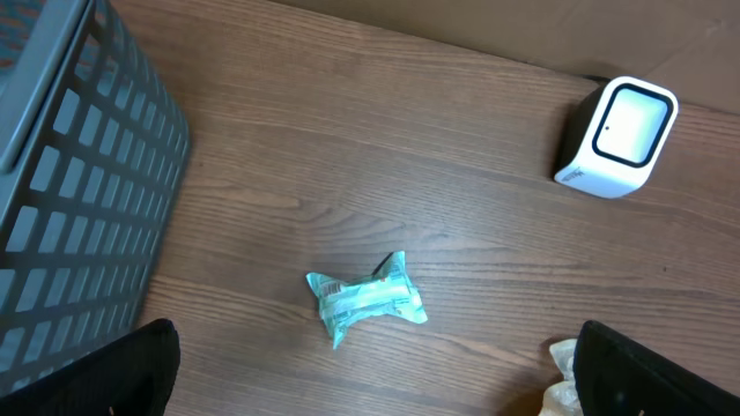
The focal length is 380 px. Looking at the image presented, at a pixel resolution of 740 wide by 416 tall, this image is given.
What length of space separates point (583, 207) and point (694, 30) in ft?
0.728

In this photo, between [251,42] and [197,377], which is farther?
[251,42]

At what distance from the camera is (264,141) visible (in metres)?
0.469

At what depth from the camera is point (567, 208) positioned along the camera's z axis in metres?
0.484

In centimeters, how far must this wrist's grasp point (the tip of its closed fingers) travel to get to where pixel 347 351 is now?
37.0

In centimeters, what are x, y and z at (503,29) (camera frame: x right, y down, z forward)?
(16.3, -22.3, 46.2)

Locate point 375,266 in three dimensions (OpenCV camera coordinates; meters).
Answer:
(0.004, 0.069, 0.456)

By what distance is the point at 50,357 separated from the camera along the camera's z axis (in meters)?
0.272

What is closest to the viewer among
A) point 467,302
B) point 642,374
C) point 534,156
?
point 642,374

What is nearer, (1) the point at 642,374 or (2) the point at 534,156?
(1) the point at 642,374

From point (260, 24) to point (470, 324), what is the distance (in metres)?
0.467

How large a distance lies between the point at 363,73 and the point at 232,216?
24.7cm

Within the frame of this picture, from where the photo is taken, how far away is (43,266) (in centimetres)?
23.9

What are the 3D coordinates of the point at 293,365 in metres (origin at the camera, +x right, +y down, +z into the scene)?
(-0.091, 0.181, 0.432)

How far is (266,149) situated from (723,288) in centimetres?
61.5

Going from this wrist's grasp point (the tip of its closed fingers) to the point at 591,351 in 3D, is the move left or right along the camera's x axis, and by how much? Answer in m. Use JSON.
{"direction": "right", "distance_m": 0.049}

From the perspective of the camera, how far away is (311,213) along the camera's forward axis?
1.508 ft

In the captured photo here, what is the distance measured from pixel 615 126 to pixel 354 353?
398 millimetres

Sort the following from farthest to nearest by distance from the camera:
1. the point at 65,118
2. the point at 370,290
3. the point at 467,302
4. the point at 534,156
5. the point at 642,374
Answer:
the point at 534,156 > the point at 467,302 > the point at 370,290 > the point at 65,118 > the point at 642,374

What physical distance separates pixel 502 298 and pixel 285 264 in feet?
0.880

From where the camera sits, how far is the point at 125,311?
0.380 meters

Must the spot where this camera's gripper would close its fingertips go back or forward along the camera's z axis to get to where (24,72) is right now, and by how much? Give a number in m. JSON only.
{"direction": "forward", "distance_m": 0.104}

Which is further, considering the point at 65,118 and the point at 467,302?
the point at 467,302

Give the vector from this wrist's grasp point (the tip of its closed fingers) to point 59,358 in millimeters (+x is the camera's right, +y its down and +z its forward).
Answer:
(-237, 80, 188)

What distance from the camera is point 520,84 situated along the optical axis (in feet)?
1.660

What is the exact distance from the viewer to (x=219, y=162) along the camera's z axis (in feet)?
1.513

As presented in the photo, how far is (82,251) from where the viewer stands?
0.278m
